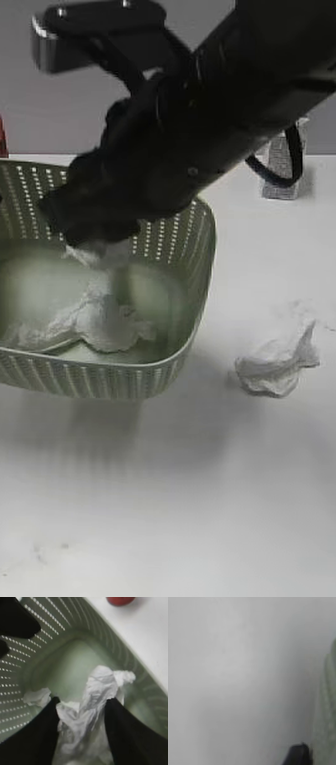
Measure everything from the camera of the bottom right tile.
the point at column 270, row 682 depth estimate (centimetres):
20
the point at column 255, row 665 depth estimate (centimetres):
20
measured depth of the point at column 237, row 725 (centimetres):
21
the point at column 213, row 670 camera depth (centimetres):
20
